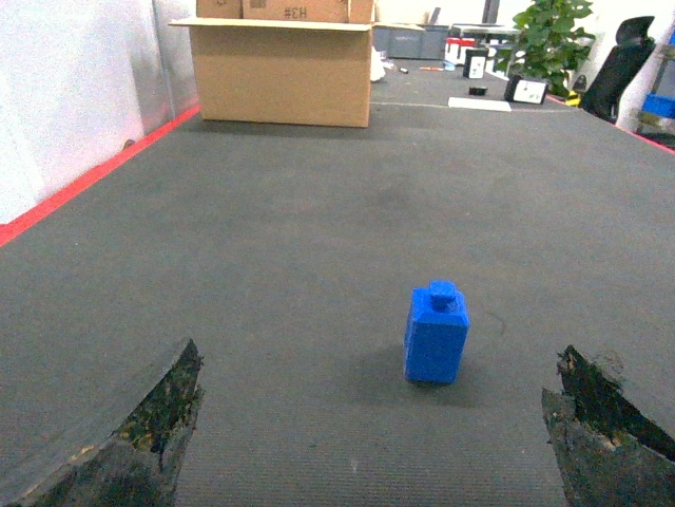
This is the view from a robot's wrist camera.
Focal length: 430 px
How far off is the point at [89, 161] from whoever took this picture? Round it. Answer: approximately 32 in
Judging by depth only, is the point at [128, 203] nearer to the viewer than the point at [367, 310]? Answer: no
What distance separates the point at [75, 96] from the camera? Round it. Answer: approximately 31 in
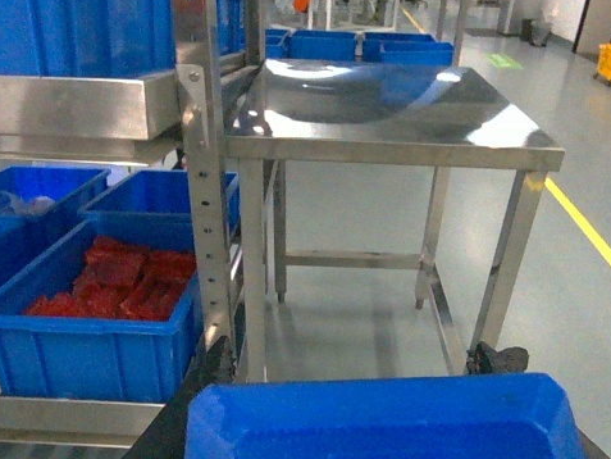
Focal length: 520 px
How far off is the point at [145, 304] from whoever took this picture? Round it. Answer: approximately 42 in
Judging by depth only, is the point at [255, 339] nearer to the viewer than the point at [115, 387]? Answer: no
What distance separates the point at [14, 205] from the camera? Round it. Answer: approximately 60 in
